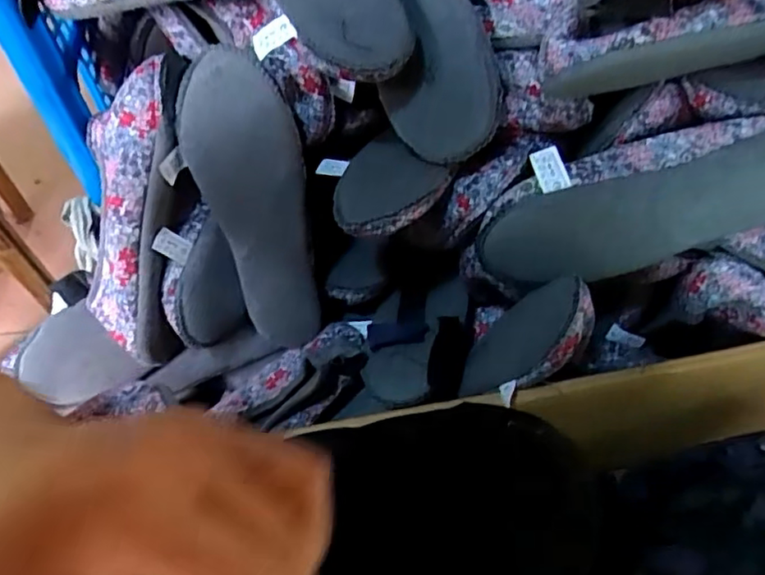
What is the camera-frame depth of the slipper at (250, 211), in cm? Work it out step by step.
Edges: (246, 50), (258, 332)
Actual size across the view ≈ 23.7 cm
Apparent size = √((258 - 246)² + (332 - 50)²) = 282 px
Focal length ≈ 620 px
Depth = focal length · actual size / apparent size = 620 · 23.7 / 282 = 52.1 cm
